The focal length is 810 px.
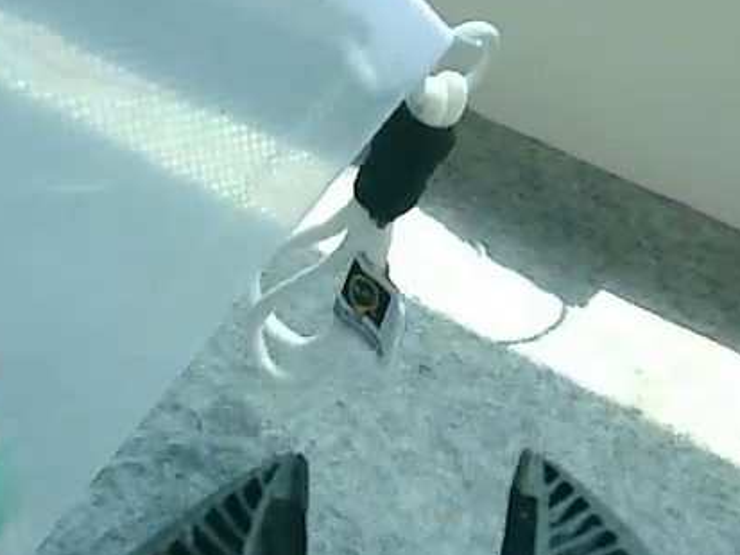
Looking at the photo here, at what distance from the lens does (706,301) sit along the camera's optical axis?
0.396m

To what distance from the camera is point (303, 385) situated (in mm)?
302

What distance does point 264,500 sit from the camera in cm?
11.2

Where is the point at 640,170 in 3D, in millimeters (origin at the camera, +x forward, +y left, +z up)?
(460, -152, 60)

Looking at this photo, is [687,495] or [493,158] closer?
[687,495]

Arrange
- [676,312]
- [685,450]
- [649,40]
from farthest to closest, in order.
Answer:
[649,40], [676,312], [685,450]

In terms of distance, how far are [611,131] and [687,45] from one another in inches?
2.29

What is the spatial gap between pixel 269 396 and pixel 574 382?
0.129 m

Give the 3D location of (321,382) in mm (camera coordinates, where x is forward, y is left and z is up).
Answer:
(304, 18, -40)

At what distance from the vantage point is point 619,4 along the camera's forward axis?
0.421 meters

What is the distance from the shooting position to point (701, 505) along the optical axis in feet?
0.991

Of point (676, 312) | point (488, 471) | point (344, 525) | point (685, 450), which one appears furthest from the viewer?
point (676, 312)

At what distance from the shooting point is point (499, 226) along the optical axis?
404 mm

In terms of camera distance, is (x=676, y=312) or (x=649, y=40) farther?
(x=649, y=40)

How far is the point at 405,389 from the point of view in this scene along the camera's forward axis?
31.2cm

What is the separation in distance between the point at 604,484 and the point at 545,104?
240 millimetres

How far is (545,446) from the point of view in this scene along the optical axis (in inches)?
12.05

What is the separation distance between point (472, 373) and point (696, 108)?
0.209 m

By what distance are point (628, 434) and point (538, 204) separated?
14.6cm

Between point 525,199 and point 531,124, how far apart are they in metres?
0.066

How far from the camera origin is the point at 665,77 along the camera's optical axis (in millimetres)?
429

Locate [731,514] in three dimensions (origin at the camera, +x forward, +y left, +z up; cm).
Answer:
(30.2, -13.7, -9.0)

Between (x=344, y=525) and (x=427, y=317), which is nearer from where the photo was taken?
(x=344, y=525)
